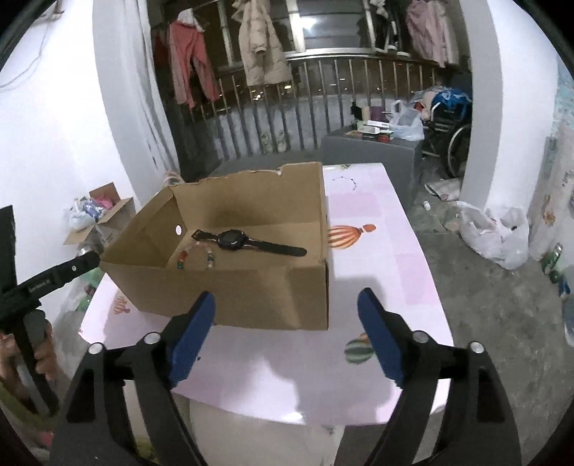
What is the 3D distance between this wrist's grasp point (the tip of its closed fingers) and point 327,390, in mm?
132

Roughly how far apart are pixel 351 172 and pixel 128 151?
4.281ft

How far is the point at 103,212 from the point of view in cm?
104.2

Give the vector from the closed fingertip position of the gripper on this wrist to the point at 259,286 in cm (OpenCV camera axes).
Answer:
(-2.3, 0.6, 6.5)

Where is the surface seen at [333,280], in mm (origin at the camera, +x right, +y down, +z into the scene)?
(66, 56, 288)

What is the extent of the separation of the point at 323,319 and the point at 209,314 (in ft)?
0.491

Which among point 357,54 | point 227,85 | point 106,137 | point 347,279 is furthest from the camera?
point 227,85

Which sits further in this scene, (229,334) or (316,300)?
(229,334)

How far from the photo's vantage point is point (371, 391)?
6.61 inches

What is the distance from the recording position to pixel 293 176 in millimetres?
355

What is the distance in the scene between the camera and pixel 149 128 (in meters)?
1.119

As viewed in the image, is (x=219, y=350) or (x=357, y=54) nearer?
(x=219, y=350)

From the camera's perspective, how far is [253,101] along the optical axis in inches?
77.09

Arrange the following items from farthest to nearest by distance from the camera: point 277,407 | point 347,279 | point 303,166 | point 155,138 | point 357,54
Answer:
1. point 357,54
2. point 155,138
3. point 303,166
4. point 347,279
5. point 277,407

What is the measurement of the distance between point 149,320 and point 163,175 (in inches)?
54.26

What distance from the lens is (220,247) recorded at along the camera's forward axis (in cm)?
38.6

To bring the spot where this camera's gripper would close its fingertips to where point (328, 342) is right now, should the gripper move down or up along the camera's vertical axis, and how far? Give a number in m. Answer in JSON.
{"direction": "down", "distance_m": 0.078}

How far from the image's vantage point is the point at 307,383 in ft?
0.622

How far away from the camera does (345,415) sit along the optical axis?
0.154 metres

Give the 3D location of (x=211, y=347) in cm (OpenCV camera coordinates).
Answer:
(-9.0, 13.4, 24.0)

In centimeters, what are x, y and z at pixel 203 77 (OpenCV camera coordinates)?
(-74.8, -149.8, 156.0)

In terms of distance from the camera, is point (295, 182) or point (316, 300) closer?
point (316, 300)

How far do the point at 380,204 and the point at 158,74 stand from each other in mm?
2049

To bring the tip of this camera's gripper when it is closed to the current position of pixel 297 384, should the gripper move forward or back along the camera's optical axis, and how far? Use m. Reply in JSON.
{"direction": "forward", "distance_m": 0.061}

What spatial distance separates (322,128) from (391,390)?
2.311m

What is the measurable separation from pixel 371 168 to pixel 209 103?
2195mm

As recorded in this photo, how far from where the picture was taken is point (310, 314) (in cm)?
21.3
